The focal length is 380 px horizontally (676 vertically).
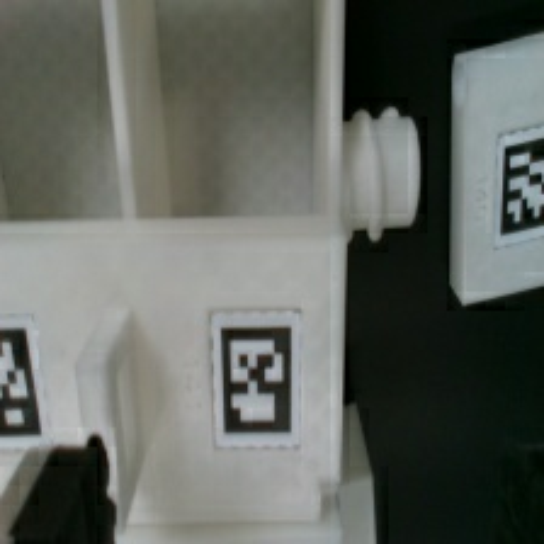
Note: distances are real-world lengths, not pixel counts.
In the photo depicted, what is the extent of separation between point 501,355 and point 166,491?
14.8 centimetres

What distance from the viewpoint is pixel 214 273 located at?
10.4cm

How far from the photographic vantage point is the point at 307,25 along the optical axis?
145 millimetres

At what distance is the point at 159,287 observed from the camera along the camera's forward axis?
10.5cm

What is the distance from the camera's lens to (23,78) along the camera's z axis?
146mm

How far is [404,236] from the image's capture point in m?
0.163

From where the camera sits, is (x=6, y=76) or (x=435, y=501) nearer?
(x=6, y=76)

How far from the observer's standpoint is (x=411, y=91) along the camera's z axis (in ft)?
0.493

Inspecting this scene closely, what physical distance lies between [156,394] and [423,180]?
0.114 m

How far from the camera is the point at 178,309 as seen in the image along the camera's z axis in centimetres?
10.7

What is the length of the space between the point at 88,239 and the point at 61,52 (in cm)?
6.6

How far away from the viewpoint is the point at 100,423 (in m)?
0.094

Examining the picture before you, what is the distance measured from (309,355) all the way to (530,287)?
10.4 centimetres

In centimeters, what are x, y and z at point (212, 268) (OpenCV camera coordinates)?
(-1.7, 0.0, 10.4)

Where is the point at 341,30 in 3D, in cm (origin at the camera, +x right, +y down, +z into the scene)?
(1.8, -3.6, 10.4)

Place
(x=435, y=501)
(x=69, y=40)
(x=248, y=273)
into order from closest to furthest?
(x=248, y=273), (x=69, y=40), (x=435, y=501)

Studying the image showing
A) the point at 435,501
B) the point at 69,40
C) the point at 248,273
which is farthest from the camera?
the point at 435,501

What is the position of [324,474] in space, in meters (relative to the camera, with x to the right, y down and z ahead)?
(0.015, 0.036, 0.117)

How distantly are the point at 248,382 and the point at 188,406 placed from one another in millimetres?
19

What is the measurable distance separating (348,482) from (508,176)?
90mm

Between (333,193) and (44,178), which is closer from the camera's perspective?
(333,193)

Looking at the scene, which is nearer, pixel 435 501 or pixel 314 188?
pixel 314 188

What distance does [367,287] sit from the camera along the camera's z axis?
0.167 metres
